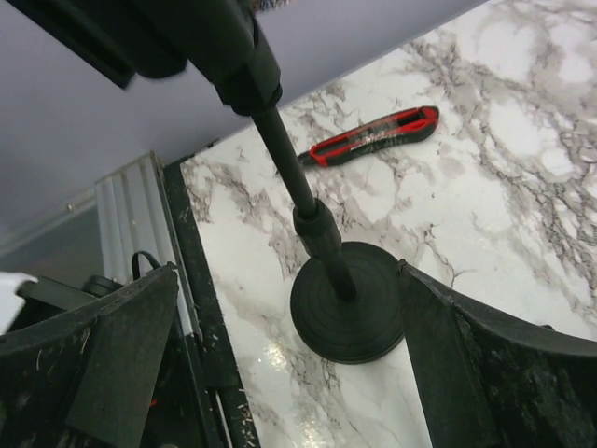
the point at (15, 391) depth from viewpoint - 6.5 cm
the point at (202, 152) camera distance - 48.7 cm
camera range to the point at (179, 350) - 34.8 cm
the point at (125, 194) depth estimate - 48.9 cm
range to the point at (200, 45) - 10.1 cm
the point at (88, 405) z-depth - 8.7 cm
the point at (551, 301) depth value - 28.5 cm
